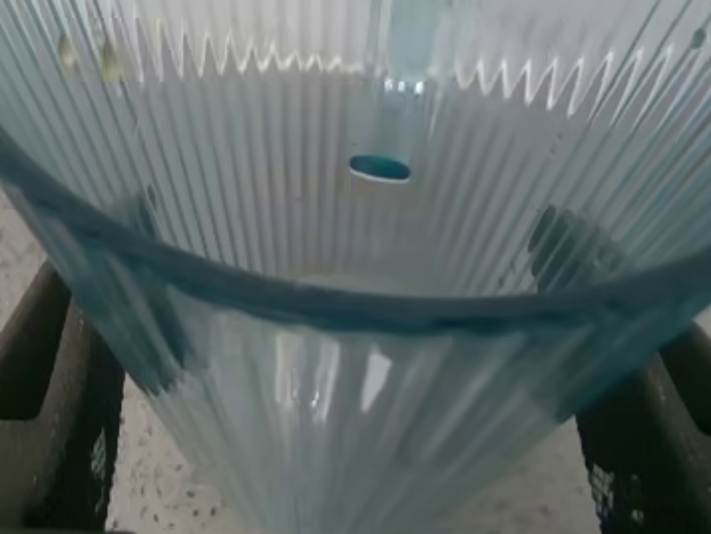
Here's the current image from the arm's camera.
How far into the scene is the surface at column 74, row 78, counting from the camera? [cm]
The depth of the surface at column 74, row 78 is 9.6 cm.
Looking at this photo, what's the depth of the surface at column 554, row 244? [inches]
From the viewpoint of this photo, the surface at column 554, row 244 is 5.1 in away.
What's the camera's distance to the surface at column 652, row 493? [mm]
The surface at column 652, row 493 lies at roughly 87 mm from the camera.
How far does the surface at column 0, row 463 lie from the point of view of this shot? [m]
The camera is separated from the surface at column 0, row 463 by 0.069 m.
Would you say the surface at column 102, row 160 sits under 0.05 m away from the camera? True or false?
false
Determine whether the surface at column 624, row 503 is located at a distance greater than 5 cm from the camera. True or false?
true
